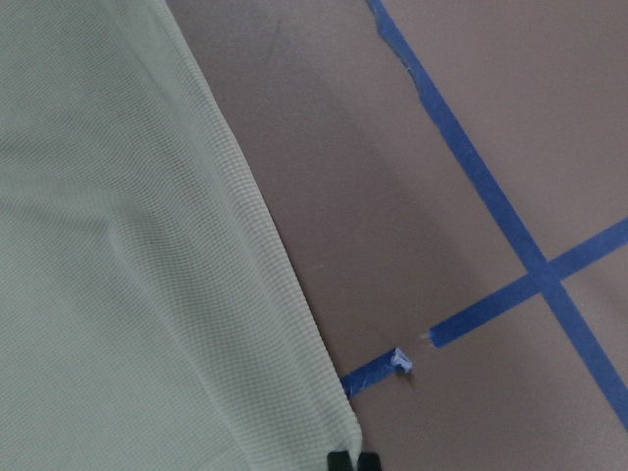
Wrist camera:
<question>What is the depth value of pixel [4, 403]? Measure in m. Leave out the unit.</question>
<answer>0.234</answer>
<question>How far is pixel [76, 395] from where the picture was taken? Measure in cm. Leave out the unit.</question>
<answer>22.9</answer>
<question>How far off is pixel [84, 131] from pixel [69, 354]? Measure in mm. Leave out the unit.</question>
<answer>116</answer>
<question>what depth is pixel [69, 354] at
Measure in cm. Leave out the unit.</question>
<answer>23.2</answer>
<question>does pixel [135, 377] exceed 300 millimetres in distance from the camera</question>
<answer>No.</answer>
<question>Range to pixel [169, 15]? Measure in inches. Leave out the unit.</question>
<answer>8.9</answer>
